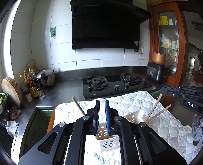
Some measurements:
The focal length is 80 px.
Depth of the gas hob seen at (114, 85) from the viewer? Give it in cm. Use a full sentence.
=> The range from the camera to the gas hob seen at (114, 85) is 80.7 cm.
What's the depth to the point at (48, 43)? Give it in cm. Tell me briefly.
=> The point at (48, 43) sits 73.7 cm from the camera.
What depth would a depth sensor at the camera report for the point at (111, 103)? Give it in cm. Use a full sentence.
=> Measured from the camera, the point at (111, 103) is 51.4 cm away.
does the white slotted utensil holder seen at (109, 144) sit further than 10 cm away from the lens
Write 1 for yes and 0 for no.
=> 1
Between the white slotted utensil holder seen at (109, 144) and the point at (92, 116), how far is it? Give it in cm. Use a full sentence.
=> Measured point to point, the point at (92, 116) and the white slotted utensil holder seen at (109, 144) are 20.1 cm apart.
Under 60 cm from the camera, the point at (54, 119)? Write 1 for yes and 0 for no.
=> 1
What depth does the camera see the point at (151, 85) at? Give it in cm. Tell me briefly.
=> The point at (151, 85) is at a depth of 78.4 cm.
